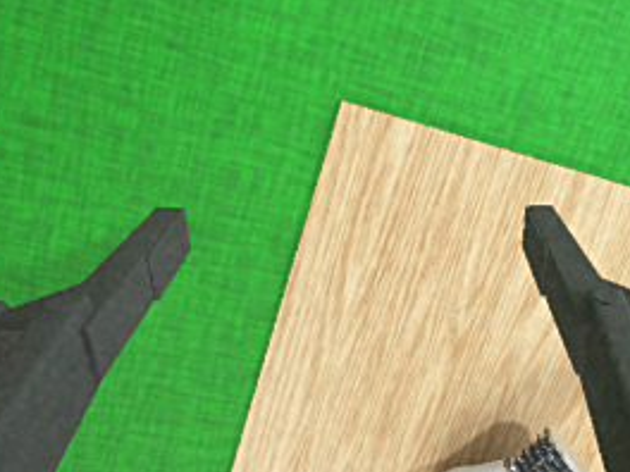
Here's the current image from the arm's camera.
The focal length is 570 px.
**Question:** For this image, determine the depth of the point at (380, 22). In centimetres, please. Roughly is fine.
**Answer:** 21

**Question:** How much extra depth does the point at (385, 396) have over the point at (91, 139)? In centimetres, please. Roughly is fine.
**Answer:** 4

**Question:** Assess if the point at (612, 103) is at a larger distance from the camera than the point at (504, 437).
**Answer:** No.

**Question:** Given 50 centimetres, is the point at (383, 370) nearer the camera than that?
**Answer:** Yes.

